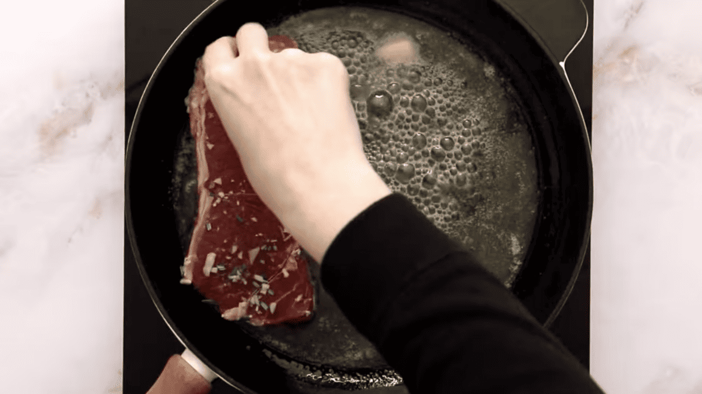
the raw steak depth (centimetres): 39
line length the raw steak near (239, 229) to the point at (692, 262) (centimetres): 33
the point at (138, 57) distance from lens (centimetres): 41
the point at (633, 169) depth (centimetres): 45
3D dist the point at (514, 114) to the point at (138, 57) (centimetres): 25
